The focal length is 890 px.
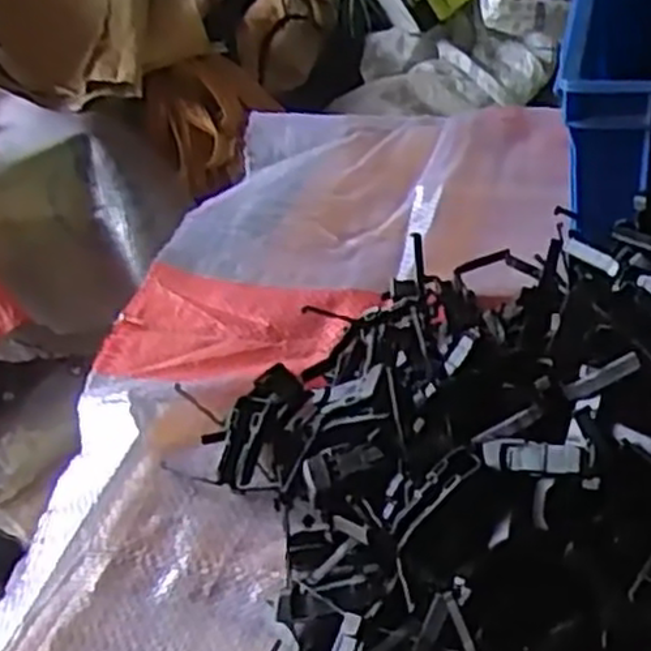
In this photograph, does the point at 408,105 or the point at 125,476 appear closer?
the point at 125,476

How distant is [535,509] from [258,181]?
423mm

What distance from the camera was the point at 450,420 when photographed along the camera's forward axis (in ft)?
1.246

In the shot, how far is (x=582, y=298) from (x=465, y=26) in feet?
4.199

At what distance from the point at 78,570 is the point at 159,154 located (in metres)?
1.052

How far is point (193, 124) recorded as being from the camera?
1431 millimetres

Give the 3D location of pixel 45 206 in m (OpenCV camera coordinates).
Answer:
(-0.402, -0.169, 1.334)

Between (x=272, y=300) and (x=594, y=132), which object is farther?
(x=272, y=300)

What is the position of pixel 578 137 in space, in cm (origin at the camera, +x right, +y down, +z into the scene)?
(14.0, -10.3, 49.0)

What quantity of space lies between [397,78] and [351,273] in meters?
1.041

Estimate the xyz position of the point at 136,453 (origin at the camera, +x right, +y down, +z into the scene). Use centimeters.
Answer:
(-10.0, 6.8, 47.9)

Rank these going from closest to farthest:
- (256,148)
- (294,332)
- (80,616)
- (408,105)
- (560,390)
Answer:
(560,390)
(80,616)
(294,332)
(256,148)
(408,105)

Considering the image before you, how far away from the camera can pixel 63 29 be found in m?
1.458

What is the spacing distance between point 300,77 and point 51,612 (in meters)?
1.414

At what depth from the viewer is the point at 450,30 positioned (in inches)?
60.96

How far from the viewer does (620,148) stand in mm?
487

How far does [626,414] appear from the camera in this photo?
339mm

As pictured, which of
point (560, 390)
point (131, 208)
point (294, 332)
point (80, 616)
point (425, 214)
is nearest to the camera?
point (560, 390)

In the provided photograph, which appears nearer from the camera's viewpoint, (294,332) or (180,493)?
(180,493)

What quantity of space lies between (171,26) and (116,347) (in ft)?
3.253

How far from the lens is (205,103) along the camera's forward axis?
4.608 ft

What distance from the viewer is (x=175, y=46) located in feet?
4.637

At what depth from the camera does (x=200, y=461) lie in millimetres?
468
